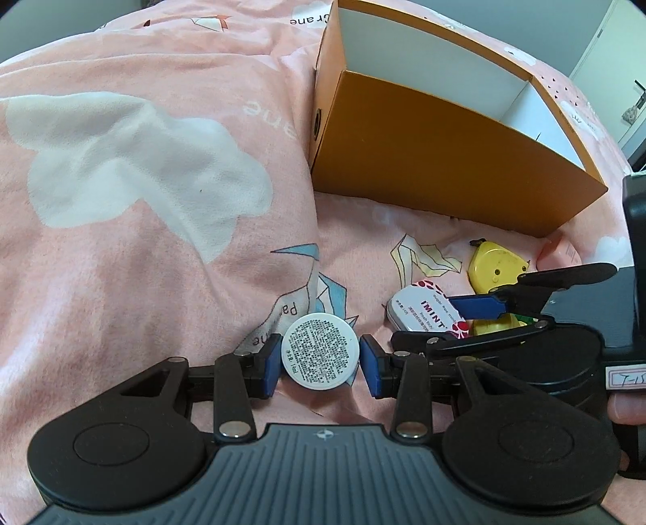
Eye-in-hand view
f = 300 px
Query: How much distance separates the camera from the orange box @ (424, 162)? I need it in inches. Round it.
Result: 8
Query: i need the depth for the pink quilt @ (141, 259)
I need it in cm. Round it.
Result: 11
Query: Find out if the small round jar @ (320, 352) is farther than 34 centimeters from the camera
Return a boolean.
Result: false
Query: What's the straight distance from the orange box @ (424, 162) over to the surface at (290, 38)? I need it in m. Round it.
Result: 0.32
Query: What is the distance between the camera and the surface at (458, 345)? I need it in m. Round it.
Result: 0.14
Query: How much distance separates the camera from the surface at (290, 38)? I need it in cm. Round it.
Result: 35
